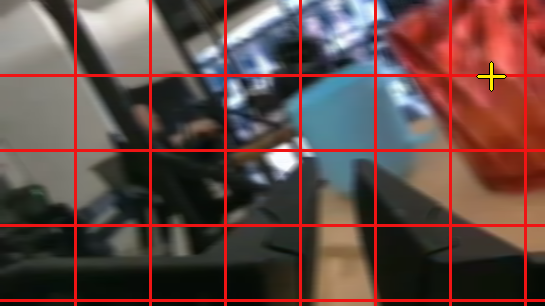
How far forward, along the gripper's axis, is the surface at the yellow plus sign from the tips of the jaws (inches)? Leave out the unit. 3.4
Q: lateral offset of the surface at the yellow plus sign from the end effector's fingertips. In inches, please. 3.1 right
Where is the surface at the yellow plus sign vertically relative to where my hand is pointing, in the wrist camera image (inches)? 0.2 up
